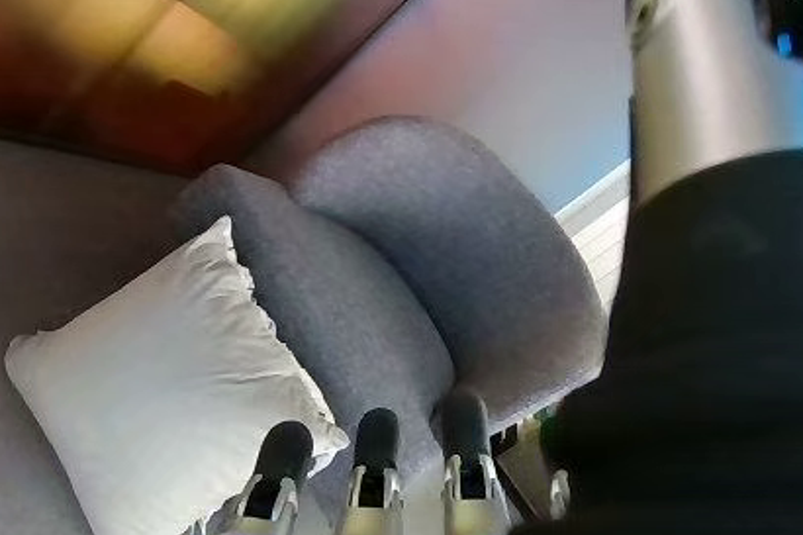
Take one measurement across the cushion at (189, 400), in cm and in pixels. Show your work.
Physical span ≈ 34.9 cm
Edges: (65, 468), (287, 347)
Span in the image = √((287 − 65)² + (468 − 347)²) = 253 px
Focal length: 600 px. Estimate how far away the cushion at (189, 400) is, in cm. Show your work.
Depth = focal length × physical span ÷ span in the image = 600 × 34.9 ÷ 253 = 82.8 cm
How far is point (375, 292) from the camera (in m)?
1.235
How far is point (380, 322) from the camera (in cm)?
115.1
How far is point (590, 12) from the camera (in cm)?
160.8
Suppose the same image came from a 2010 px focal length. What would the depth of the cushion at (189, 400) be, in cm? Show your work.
Depth = focal length × physical span ÷ span in the image = 2010 × 34.9 ÷ 253 = 277.3 cm
